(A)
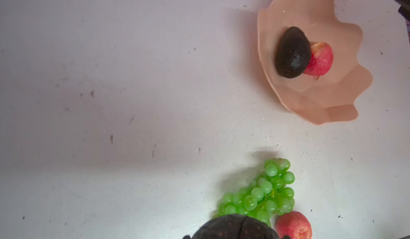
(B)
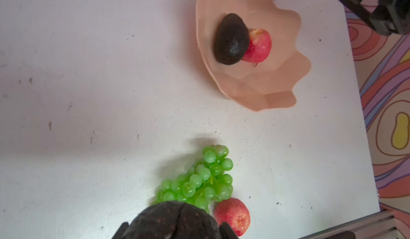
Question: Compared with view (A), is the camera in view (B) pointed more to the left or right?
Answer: right

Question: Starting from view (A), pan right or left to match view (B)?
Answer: right

